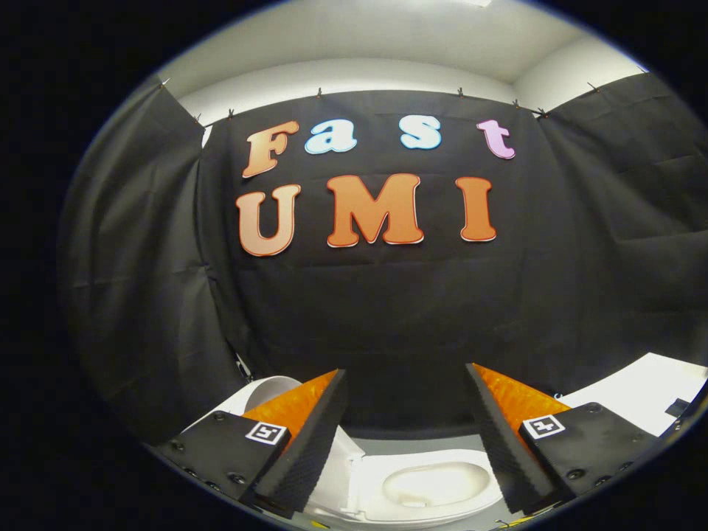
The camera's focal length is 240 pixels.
| the spot at (504, 109) distance to camera | 40.9in |
| the spot at (504, 109) / the spot at (231, 387) distance | 96.6in |
| distance from camera to the spot at (345, 298) | 36.9in |
